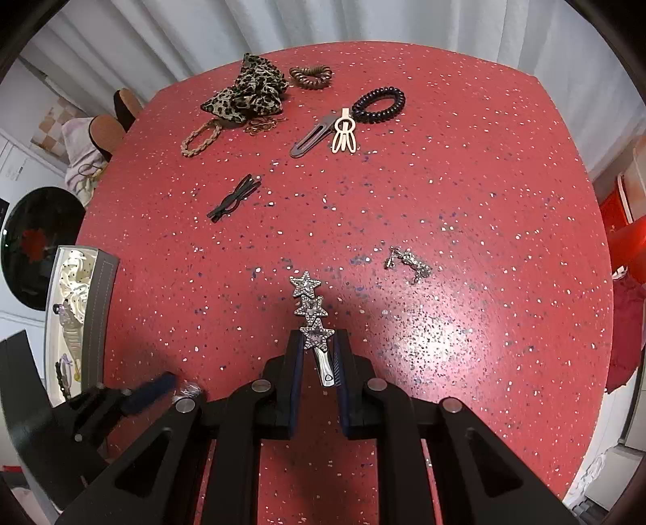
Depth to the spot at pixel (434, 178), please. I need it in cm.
17.6 centimetres

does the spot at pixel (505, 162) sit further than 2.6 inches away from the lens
yes

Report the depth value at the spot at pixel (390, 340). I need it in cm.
15.6 centimetres

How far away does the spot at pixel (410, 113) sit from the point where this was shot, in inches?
7.8 inches

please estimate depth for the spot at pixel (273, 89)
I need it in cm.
21.1 centimetres

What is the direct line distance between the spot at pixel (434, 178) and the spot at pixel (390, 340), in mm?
133 millimetres

